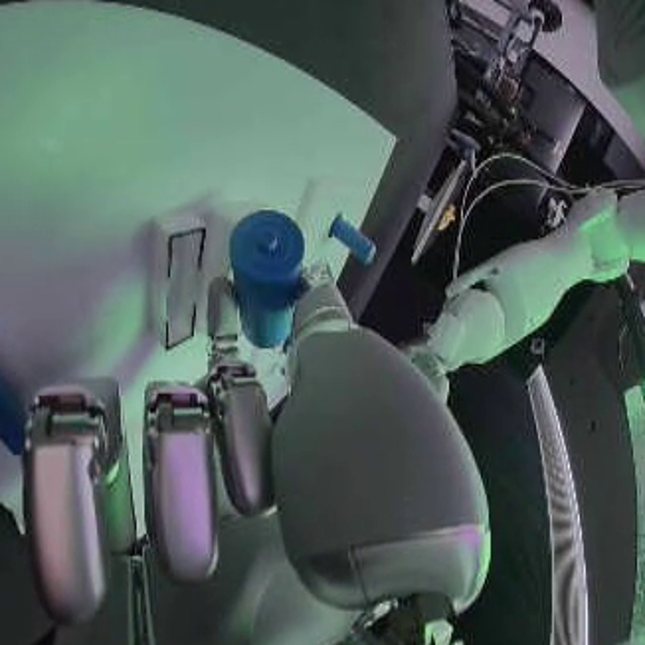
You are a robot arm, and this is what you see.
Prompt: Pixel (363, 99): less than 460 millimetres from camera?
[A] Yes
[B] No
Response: A

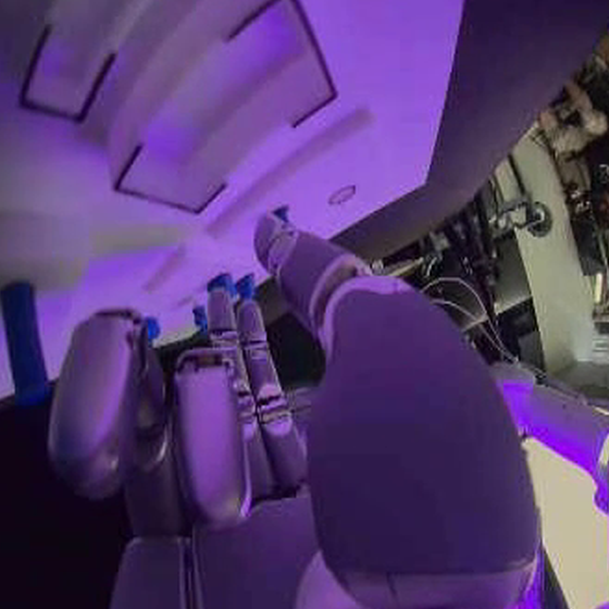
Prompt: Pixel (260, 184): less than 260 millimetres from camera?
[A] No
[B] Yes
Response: B

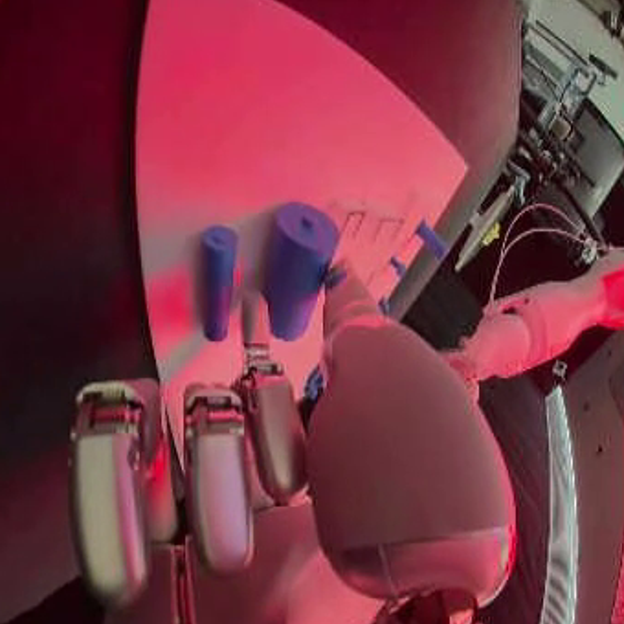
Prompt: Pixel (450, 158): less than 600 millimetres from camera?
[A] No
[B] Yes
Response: B

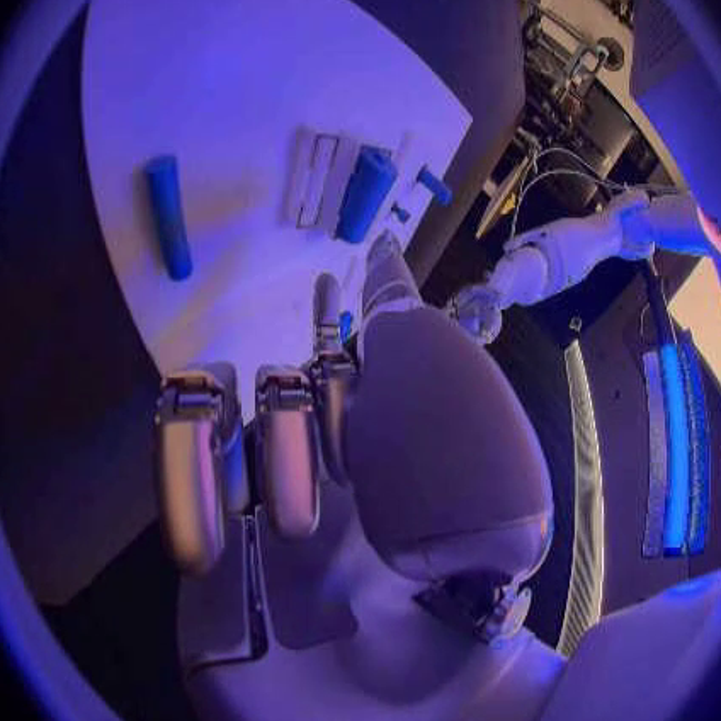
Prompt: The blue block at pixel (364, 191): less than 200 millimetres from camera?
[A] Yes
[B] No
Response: A

